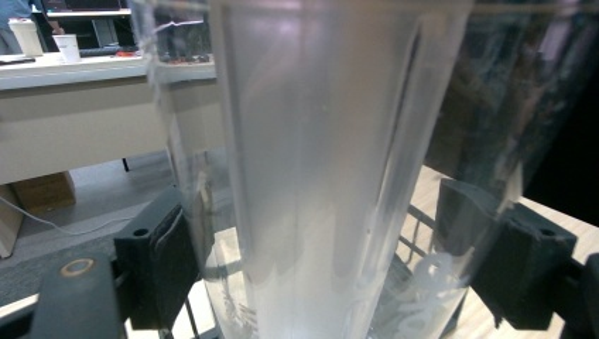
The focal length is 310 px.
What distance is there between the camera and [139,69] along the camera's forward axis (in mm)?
1290

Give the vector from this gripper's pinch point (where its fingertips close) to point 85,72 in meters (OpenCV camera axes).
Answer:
(-0.850, -0.388, 1.079)

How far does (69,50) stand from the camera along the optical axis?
1.210m

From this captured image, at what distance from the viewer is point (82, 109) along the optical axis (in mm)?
1262

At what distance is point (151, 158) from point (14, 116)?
1027 mm

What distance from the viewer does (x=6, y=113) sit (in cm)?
113.7

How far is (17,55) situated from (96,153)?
1.722ft

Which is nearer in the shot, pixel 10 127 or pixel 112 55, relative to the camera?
pixel 10 127

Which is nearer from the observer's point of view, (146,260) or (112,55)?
(146,260)

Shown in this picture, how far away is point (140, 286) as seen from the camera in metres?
0.068

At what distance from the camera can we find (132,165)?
6.790 feet

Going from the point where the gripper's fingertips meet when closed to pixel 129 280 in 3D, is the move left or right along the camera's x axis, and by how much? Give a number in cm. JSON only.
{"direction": "left", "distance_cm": 4.6}

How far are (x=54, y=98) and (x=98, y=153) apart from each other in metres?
0.273

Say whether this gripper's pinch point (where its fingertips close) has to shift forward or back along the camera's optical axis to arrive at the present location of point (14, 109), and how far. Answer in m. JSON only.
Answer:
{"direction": "forward", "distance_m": 1.032}

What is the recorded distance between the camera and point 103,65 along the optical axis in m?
1.231

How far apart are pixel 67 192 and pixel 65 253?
1.586ft

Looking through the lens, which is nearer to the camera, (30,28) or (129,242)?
(129,242)

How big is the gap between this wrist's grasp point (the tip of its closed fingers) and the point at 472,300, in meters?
0.309

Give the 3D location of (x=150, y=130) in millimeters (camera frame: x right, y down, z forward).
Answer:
(-706, -185, 1446)

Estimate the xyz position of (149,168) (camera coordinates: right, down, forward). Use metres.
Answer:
(-1.001, -0.007, 2.031)

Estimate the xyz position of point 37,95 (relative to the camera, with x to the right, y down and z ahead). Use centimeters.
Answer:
(-100.2, -28.5, 116.2)

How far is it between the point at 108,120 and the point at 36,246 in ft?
2.103

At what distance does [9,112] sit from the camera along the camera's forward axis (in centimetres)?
113.9

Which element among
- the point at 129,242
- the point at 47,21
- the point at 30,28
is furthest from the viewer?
the point at 47,21

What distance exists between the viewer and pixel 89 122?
1295 mm

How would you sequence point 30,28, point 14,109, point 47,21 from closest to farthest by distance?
point 14,109, point 30,28, point 47,21

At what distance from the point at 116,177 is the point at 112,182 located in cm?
8.3
